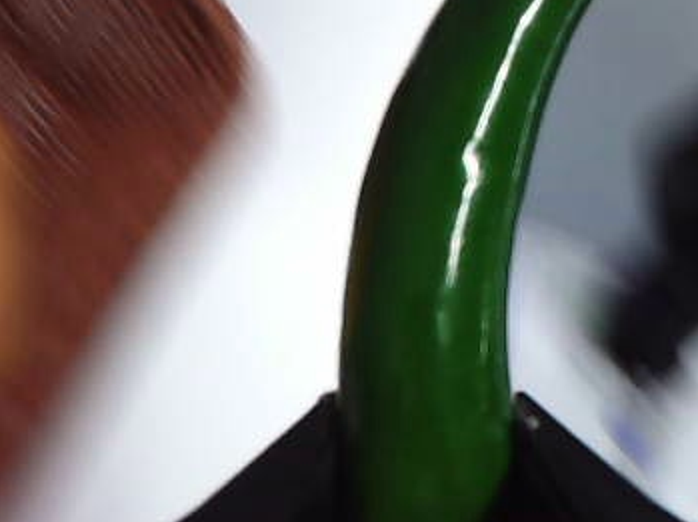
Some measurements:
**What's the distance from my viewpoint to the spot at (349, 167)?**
46.2 centimeters

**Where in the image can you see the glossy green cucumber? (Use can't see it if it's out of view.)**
(463, 223)

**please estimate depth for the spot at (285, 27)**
49.1 centimeters

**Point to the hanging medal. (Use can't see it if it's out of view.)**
can't see it

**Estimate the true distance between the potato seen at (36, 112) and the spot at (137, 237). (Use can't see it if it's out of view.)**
can't see it

